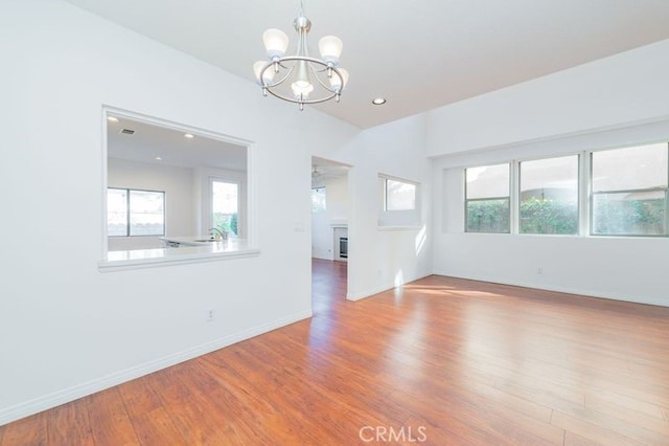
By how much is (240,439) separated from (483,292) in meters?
4.51

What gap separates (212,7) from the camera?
6.37ft

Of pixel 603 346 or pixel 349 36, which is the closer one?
pixel 349 36

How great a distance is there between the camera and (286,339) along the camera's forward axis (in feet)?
9.57

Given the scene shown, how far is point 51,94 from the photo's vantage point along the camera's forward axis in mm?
1857

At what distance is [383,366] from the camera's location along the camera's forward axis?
2.38 metres

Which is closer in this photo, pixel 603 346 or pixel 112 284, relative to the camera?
pixel 112 284

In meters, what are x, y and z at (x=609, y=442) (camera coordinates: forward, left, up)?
(1.57, -1.53, -1.22)

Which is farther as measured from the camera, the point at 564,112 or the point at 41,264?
the point at 564,112

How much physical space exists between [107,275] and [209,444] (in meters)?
1.39

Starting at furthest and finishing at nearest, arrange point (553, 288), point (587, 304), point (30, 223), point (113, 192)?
point (113, 192), point (553, 288), point (587, 304), point (30, 223)

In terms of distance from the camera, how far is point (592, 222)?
4762 mm

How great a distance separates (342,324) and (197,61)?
122 inches

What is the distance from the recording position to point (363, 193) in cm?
442

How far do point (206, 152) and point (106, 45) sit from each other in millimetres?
3752

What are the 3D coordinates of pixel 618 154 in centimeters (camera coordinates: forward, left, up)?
(454, -456, 110)

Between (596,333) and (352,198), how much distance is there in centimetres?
325

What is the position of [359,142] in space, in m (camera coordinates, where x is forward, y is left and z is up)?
(4.32, -0.38, 1.22)

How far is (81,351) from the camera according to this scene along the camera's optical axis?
1.97 m

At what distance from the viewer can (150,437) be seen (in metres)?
1.61

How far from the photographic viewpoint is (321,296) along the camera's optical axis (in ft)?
15.1

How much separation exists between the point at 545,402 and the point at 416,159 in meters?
4.67

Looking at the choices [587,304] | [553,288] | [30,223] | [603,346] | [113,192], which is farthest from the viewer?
[113,192]
